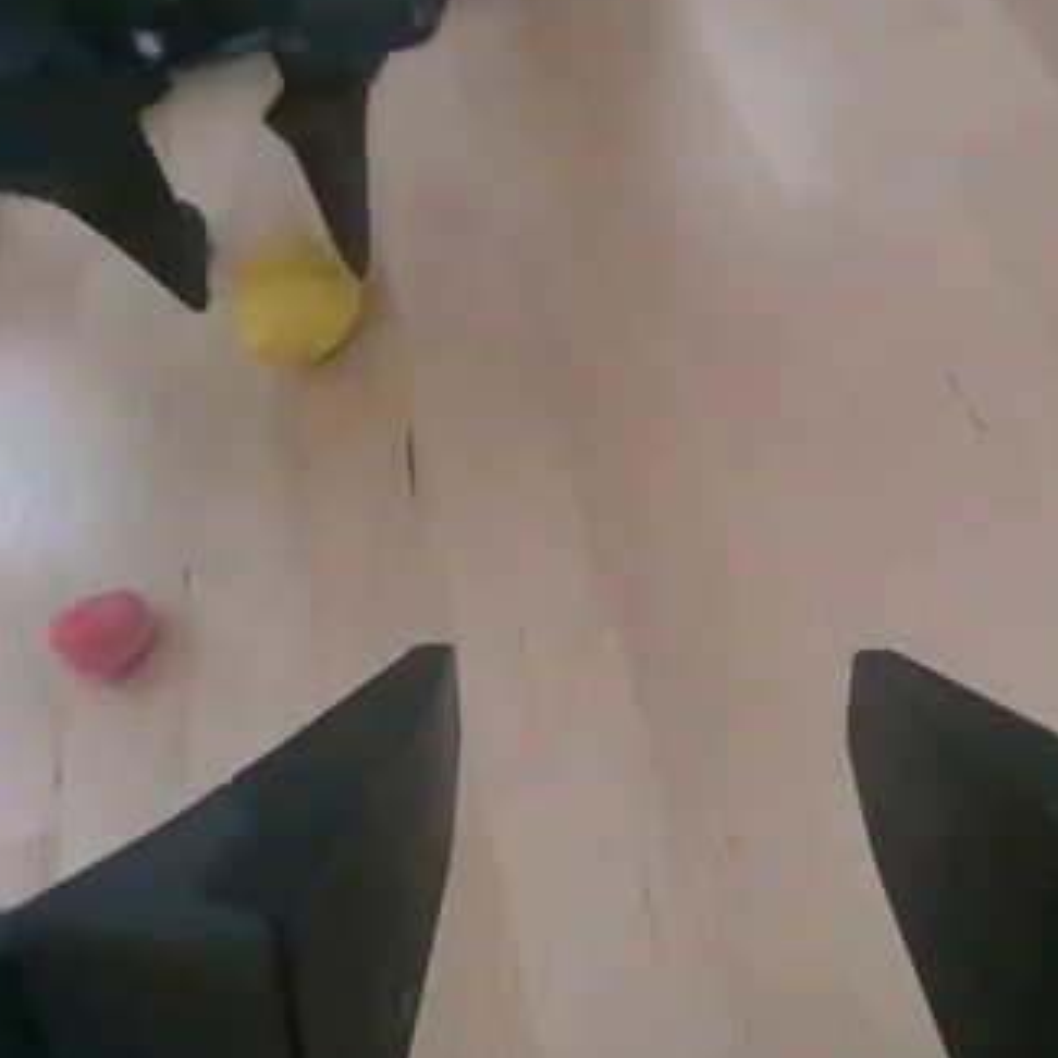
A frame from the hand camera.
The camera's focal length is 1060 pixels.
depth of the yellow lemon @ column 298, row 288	37.1 centimetres
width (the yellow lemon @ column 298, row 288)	4.3 centimetres
